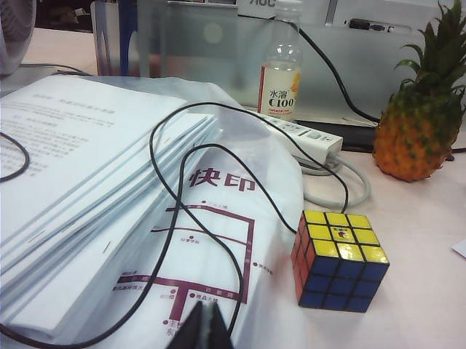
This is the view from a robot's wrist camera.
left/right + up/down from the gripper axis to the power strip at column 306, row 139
0.098 meters to the right, then 0.098 meters down
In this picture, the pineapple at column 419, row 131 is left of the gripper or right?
right
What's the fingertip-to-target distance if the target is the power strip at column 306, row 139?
~0.385 meters
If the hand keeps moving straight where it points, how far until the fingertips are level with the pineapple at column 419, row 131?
~0.338 meters
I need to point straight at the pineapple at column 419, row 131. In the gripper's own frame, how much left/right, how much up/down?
0.236 meters to the right, then 0.077 meters down
